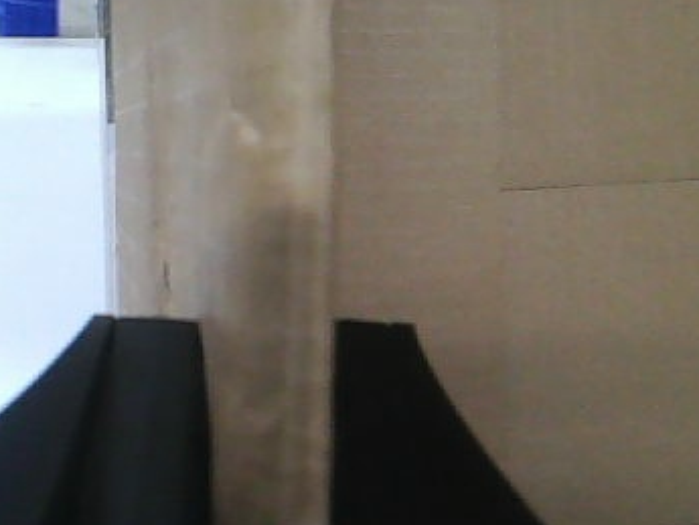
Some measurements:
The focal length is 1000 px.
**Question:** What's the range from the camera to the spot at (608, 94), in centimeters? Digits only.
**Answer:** 37.0

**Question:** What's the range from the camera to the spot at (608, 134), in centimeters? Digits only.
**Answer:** 37.2

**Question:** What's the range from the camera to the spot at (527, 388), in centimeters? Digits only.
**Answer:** 37.1

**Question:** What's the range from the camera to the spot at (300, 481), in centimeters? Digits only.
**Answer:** 8.1

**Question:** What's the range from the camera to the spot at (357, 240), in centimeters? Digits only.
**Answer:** 34.5

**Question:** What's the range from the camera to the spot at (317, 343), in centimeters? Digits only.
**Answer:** 8.4

